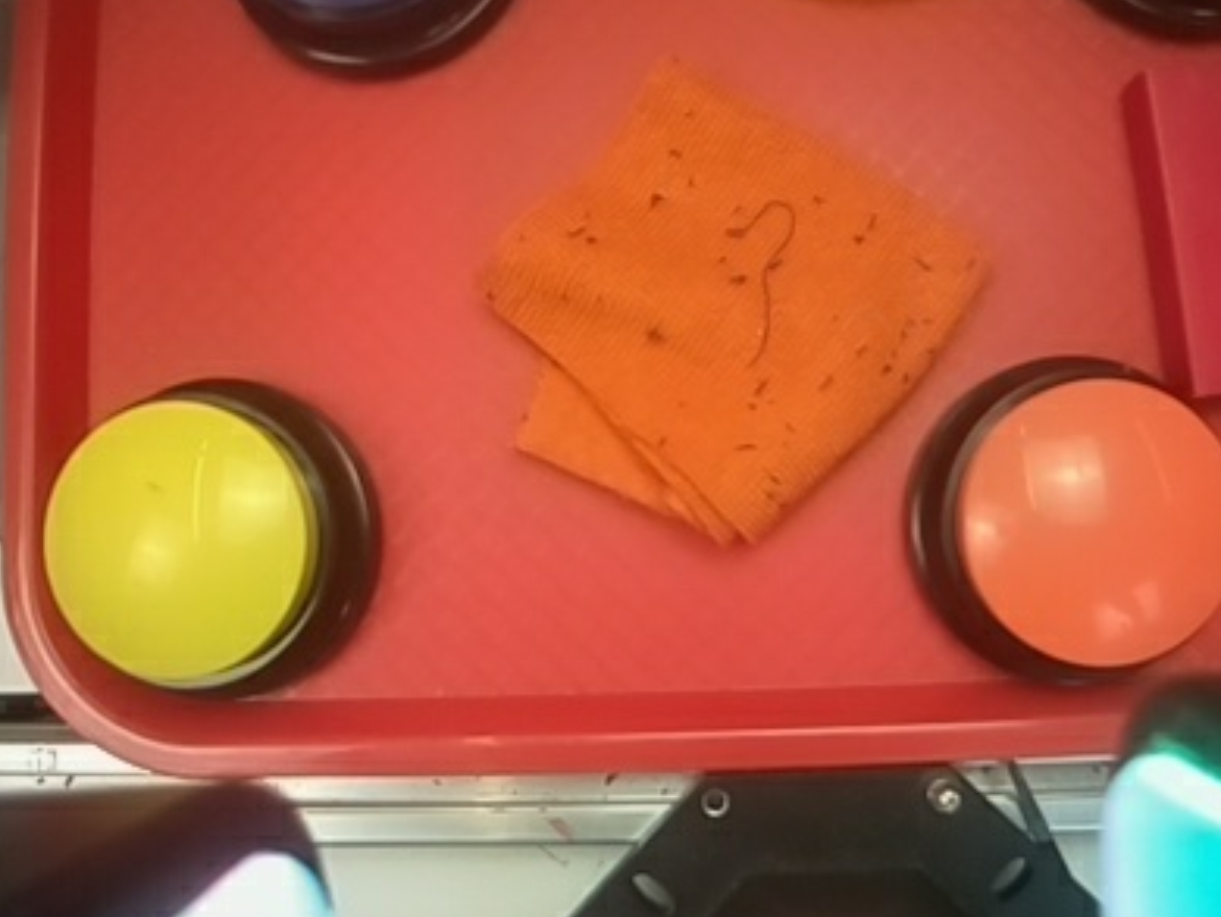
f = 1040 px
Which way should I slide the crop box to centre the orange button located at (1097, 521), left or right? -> right
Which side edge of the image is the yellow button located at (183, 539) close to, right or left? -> left
